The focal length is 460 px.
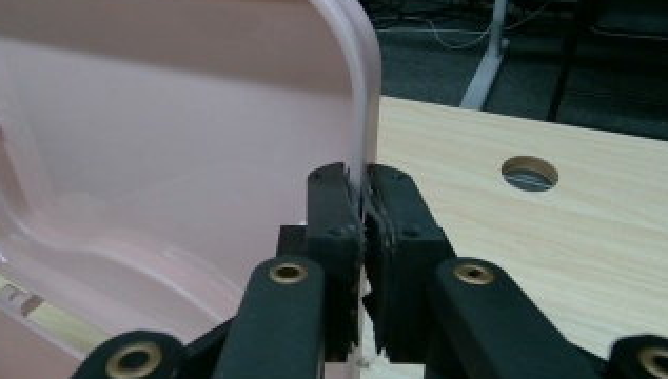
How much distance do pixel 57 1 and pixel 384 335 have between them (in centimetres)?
16.6

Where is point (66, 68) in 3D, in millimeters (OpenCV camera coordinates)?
(-108, -49, 177)

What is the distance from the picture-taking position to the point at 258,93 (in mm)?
133

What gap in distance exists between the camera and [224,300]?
7.68 inches

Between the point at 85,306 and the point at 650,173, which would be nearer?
the point at 85,306

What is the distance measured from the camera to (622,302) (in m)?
0.334

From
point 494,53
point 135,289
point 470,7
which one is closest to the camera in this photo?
point 135,289

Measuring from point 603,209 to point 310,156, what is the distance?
354 mm

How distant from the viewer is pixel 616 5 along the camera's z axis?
107.3 cm

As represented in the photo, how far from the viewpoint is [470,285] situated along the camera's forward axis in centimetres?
6.8

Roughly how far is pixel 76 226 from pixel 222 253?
0.089 meters

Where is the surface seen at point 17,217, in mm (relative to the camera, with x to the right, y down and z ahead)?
(-159, 14, 224)

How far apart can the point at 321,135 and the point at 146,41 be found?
7.7 centimetres

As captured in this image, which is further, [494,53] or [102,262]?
[494,53]

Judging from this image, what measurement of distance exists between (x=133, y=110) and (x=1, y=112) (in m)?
0.082

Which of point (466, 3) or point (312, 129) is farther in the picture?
point (466, 3)

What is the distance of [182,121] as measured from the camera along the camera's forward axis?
0.163m

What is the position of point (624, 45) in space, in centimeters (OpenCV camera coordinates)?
(66.3, -33.1, 105.4)

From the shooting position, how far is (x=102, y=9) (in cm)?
15.5

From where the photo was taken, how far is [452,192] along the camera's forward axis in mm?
425

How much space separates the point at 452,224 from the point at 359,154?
0.319 meters

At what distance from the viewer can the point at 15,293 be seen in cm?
22.9

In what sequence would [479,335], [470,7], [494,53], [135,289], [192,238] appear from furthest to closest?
[470,7]
[494,53]
[135,289]
[192,238]
[479,335]
